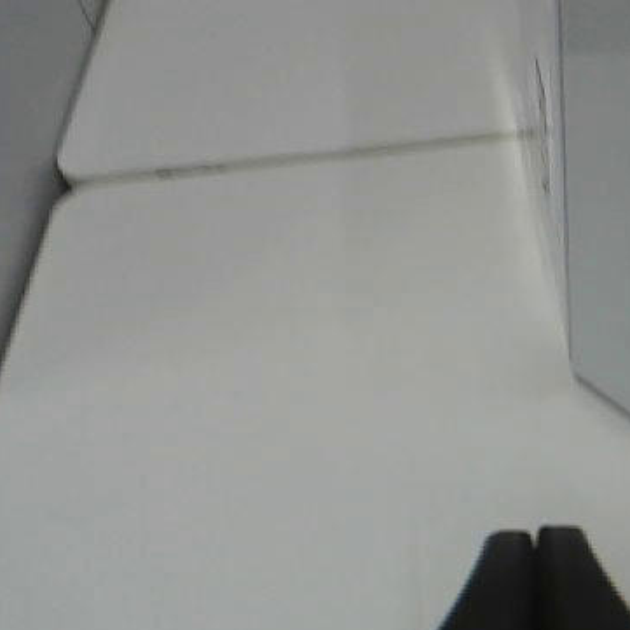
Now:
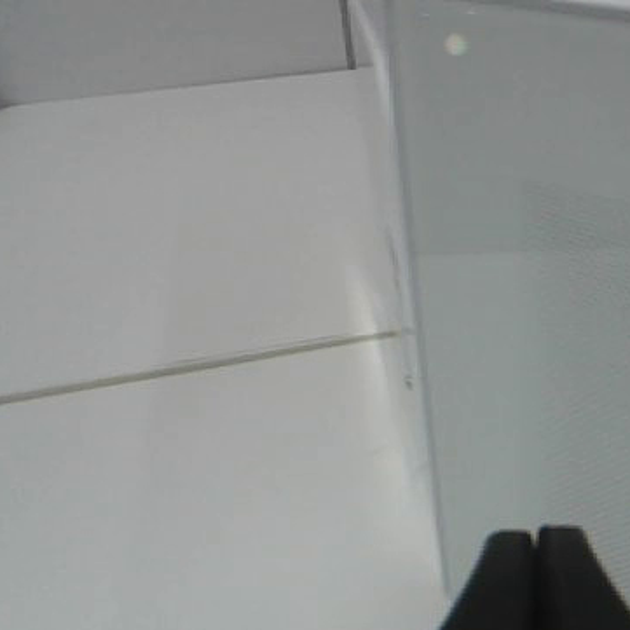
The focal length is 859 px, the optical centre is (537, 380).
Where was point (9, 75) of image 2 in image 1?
out of view
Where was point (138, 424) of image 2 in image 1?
[329, 201]
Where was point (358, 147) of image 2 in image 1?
out of view
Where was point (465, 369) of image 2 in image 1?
[603, 203]
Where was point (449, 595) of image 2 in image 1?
[571, 358]
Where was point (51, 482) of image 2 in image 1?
[269, 243]
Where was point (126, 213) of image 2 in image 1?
out of view
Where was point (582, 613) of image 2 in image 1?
on the gripper
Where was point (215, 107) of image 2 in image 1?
out of view
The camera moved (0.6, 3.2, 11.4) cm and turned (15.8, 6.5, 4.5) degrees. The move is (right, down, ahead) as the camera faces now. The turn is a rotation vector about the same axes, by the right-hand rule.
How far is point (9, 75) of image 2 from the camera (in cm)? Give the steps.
In image 1: out of view, so can't triangulate
Depth by eye ~ 81.2 cm
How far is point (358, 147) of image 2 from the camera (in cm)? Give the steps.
In image 1: out of view, so can't triangulate
Depth by eye ~ 85.1 cm
